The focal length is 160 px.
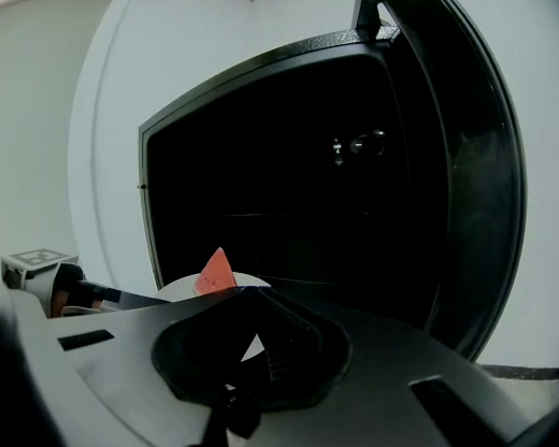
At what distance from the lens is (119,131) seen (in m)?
0.374

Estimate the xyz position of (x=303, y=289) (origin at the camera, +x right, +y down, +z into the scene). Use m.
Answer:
(0.067, 0.177, 0.427)

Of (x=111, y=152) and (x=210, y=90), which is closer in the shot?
(x=210, y=90)

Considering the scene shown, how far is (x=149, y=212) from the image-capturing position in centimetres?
20.7

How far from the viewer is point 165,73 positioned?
1.411 ft

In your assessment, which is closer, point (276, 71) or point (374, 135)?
point (276, 71)

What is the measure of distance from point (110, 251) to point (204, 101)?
64.3 cm

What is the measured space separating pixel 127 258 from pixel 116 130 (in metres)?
0.492

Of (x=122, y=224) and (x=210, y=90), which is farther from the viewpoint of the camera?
(x=122, y=224)

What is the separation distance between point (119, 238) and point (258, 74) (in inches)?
26.51

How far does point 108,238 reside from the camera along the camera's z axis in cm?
39.8

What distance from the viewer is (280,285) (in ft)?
1.481

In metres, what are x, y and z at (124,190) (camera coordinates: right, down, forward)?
(-0.558, -0.110, 0.425)

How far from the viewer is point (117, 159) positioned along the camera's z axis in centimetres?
39.0

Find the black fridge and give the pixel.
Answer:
(277,174)

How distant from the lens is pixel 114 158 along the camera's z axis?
0.381m

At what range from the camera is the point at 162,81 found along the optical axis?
435 millimetres
